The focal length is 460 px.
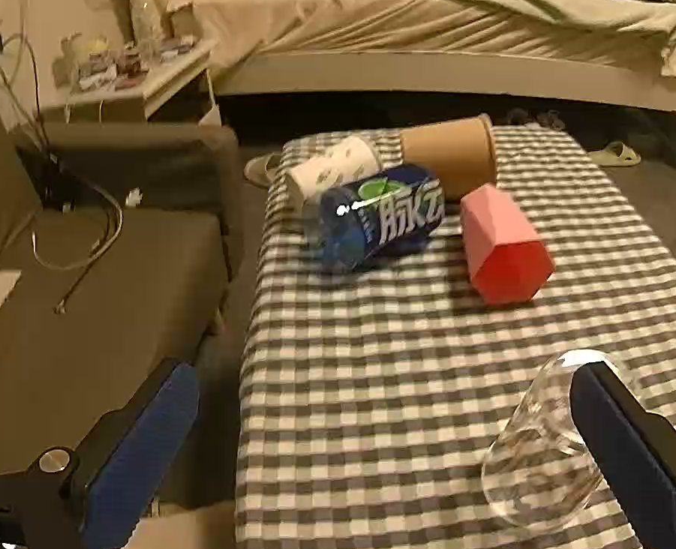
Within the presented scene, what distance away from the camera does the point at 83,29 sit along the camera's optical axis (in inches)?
44.35

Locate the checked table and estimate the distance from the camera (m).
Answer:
(400,394), 0.300 m

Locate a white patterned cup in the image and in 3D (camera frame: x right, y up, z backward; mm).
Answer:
[332,170], at (-5, 94, -414)

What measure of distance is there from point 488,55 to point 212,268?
1068mm

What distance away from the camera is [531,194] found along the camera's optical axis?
461 mm

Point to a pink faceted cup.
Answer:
(506, 251)

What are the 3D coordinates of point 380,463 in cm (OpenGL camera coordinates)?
(2.3, -11.5, -26.4)

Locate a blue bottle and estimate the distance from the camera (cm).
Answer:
(377, 226), 36.2 cm

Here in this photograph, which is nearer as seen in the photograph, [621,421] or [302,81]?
[621,421]

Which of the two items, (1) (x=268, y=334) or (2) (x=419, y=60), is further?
(2) (x=419, y=60)

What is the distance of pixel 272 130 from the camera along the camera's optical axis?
1739 mm

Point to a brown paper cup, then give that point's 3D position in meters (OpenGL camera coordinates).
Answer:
(448, 154), at (0.102, 0.112, -0.411)

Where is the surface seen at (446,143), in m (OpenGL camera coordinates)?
(0.101, 0.122, -0.412)

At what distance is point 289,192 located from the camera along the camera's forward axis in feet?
1.432

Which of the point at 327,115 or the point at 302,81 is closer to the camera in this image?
the point at 302,81

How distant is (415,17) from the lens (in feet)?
4.120

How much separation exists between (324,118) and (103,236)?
1.194m

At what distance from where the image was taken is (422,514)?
23.7 cm

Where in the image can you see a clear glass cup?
(543, 450)

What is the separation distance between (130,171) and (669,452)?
0.947 meters

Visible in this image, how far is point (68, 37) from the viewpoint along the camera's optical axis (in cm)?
97.8

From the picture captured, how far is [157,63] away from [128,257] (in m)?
0.649

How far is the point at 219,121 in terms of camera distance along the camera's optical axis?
1.430 meters
